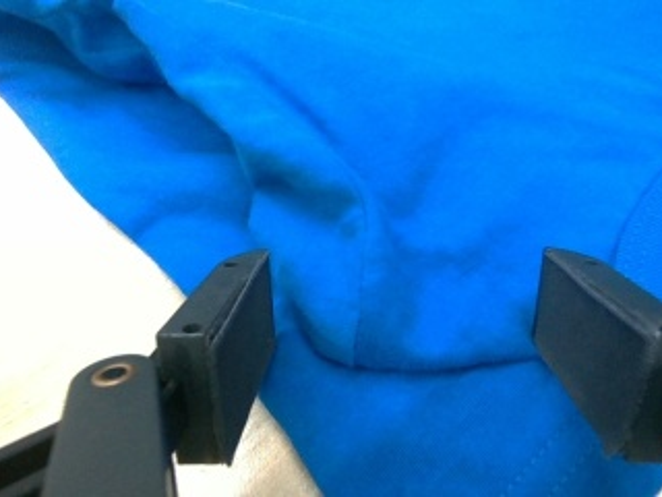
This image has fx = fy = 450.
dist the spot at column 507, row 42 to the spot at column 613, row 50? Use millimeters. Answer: 36
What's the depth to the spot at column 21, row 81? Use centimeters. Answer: 15.7
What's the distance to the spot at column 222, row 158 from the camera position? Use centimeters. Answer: 13.0
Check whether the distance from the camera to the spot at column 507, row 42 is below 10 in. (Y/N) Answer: Y
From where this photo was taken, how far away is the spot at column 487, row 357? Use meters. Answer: 0.090
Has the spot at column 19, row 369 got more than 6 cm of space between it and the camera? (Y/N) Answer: Y
